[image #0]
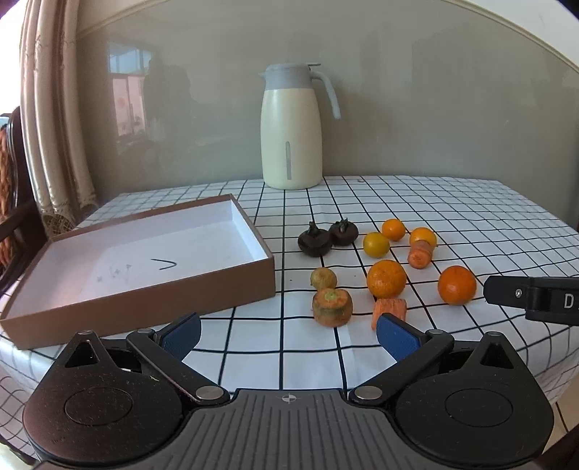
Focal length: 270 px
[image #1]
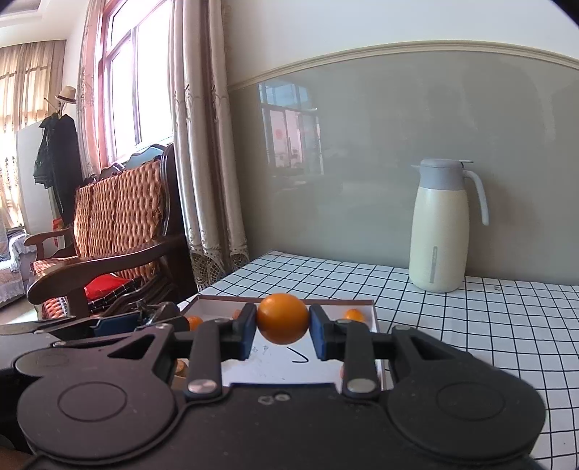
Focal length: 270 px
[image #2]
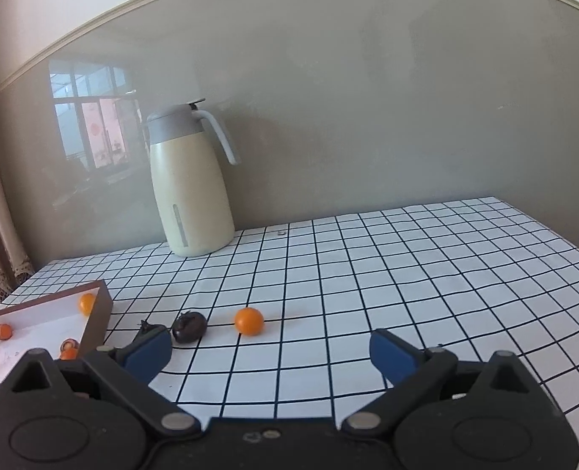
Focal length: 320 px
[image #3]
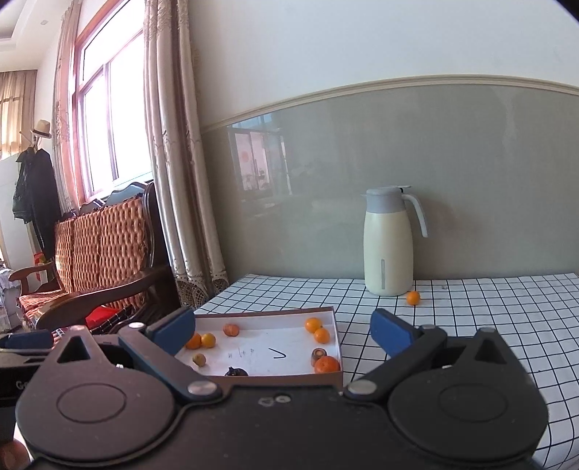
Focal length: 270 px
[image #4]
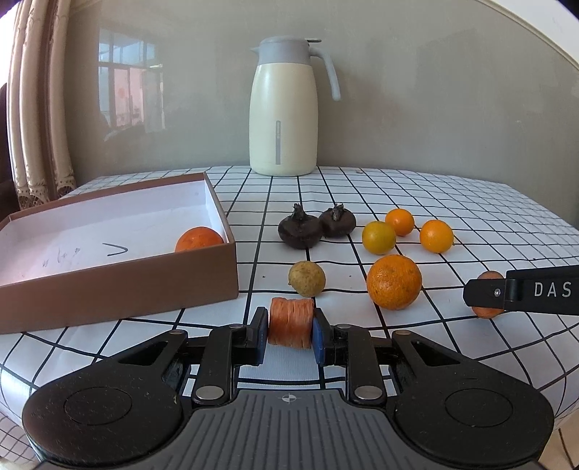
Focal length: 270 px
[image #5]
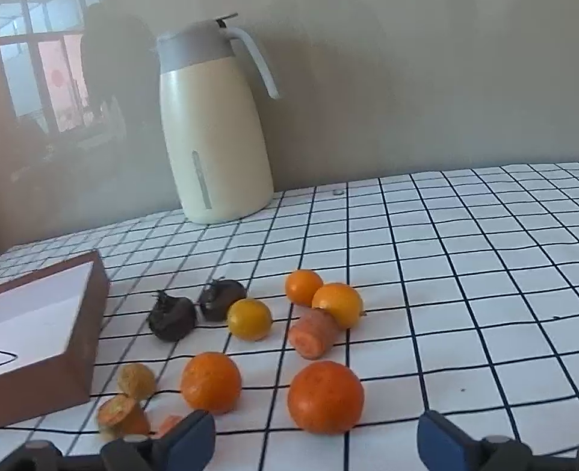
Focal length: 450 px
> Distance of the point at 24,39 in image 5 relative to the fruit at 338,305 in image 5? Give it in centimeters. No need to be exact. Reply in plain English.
Straight-line distance, the fruit at 338,305 in image 5 to the point at 24,39 in image 5: 72 cm.
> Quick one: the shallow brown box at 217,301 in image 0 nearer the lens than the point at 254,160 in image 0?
Yes.
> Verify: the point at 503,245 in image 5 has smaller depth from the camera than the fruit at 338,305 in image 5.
No.
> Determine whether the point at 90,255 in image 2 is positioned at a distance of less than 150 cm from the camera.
Yes.
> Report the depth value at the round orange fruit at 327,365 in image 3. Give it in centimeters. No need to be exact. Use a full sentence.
In camera coordinates, the round orange fruit at 327,365 in image 3 has a depth of 39 cm.
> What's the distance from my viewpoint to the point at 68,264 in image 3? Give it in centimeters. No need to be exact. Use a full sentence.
Along the camera's viewing axis, the point at 68,264 in image 3 is 142 cm out.
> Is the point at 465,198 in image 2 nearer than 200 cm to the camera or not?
Yes.
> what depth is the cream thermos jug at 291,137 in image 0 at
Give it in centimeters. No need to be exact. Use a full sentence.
The z-distance from the camera to the cream thermos jug at 291,137 in image 0 is 50 cm.
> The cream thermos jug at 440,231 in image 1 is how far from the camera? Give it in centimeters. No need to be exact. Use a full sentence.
Looking through the camera, the cream thermos jug at 440,231 in image 1 is about 46 cm away.
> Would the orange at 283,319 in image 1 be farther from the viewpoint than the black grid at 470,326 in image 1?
No.
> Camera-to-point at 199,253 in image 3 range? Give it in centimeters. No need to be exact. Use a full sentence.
The z-distance from the camera to the point at 199,253 in image 3 is 92 cm.
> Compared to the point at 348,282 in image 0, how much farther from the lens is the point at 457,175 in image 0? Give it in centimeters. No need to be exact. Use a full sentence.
The front-to-back separation from the point at 348,282 in image 0 back to the point at 457,175 in image 0 is 36 cm.
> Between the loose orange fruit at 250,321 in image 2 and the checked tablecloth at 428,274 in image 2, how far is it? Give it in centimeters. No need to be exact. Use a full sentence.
Going straight from the checked tablecloth at 428,274 in image 2 to the loose orange fruit at 250,321 in image 2 covers 23 cm.
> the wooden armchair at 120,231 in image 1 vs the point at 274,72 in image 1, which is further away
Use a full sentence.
Seen from the camera, of the wooden armchair at 120,231 in image 1 and the point at 274,72 in image 1 the further one is the wooden armchair at 120,231 in image 1.
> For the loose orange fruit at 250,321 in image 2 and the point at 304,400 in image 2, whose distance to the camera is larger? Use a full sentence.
From the camera's viewpoint, the farther of the loose orange fruit at 250,321 in image 2 and the point at 304,400 in image 2 is the loose orange fruit at 250,321 in image 2.
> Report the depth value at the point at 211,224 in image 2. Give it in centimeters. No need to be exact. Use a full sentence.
The point at 211,224 in image 2 sits 54 cm from the camera.
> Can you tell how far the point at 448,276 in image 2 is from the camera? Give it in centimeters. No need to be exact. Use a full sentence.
The point at 448,276 in image 2 is at a depth of 37 cm.
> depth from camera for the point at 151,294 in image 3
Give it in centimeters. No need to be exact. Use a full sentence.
In camera coordinates, the point at 151,294 in image 3 has a depth of 94 cm.
